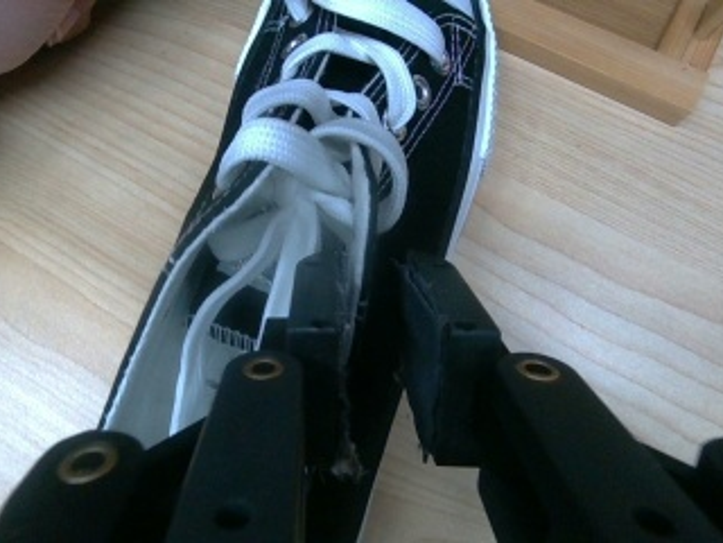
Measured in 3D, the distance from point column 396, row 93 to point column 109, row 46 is 14.7 centimetres.
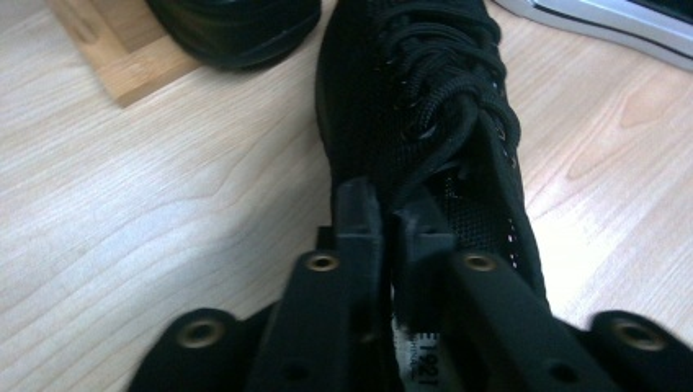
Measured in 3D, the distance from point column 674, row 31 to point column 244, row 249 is 30.4 centimetres.
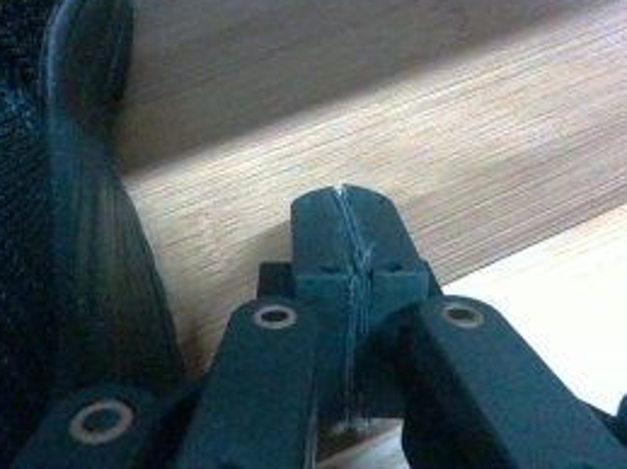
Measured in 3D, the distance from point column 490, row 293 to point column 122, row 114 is 10.5 centimetres.
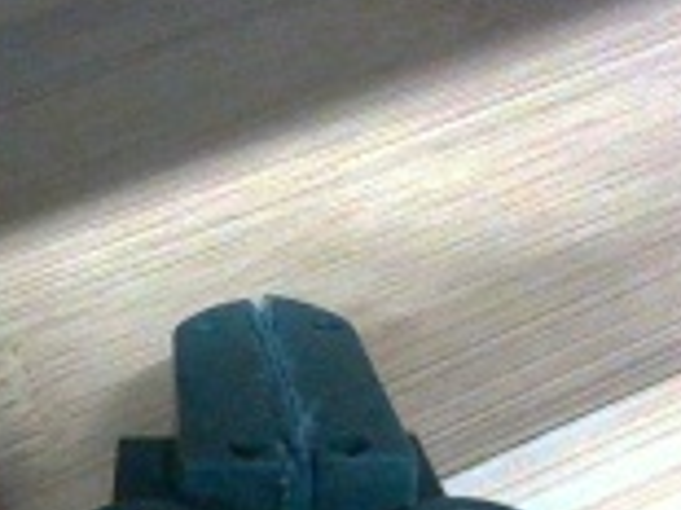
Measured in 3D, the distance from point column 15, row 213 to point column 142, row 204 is 1.8 centimetres.
